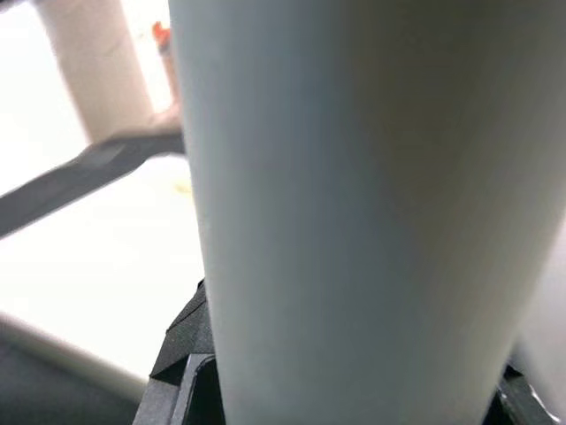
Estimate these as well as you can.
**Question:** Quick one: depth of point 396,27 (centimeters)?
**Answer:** around 3.8 cm

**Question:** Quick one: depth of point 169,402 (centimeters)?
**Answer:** around 6.2 cm

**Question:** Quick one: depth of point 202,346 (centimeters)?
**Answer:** around 6.8 cm

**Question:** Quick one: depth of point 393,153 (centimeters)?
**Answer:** around 4.3 cm

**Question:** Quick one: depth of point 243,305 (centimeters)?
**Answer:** around 5.6 cm

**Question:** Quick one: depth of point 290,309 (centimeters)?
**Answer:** around 5.3 cm

